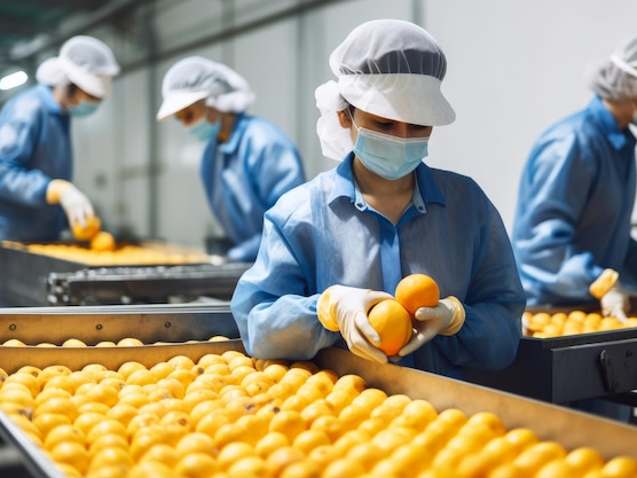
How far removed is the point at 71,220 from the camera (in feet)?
16.8

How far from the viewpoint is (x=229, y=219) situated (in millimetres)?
4954

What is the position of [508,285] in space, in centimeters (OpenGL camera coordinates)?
(50, -12, -212)

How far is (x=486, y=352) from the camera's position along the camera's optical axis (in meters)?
2.02

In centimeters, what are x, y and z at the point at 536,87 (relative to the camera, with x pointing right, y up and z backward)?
(138, 96, -504)

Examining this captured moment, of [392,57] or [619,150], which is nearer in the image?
[392,57]

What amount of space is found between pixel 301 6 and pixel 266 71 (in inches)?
32.1

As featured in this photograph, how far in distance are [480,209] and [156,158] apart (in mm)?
8423

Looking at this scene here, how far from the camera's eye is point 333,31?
656cm

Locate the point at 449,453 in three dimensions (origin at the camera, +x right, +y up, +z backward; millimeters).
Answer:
(224, -365, -1362)

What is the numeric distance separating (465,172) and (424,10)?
1.20m

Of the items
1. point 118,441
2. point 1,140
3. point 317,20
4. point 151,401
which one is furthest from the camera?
point 317,20

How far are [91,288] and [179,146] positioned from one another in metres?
6.22

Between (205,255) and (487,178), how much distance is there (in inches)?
76.2

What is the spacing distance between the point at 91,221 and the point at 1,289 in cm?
69

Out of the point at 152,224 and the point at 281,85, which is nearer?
the point at 281,85

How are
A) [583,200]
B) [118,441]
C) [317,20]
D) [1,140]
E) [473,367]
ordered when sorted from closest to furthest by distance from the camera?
1. [118,441]
2. [473,367]
3. [583,200]
4. [1,140]
5. [317,20]

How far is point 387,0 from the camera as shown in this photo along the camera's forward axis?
5.91 m

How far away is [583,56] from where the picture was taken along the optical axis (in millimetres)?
4782

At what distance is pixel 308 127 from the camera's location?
7.00 meters

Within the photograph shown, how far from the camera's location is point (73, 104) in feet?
17.8

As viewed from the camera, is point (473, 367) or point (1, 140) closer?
point (473, 367)

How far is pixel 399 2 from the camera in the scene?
5.82 meters
